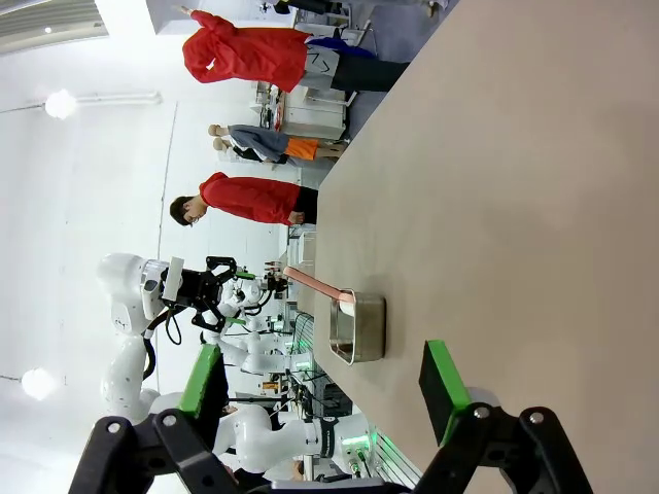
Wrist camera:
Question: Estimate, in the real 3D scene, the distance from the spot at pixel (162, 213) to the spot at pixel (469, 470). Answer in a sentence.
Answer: It comes to 4.91 m.

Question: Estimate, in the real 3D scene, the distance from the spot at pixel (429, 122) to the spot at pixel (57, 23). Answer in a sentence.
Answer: It comes to 4.95 m.

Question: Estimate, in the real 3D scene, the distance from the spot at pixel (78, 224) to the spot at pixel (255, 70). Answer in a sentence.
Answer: It comes to 3.38 m.

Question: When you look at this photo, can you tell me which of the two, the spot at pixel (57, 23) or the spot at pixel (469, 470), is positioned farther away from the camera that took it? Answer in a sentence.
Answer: The spot at pixel (57, 23) sits farther back.

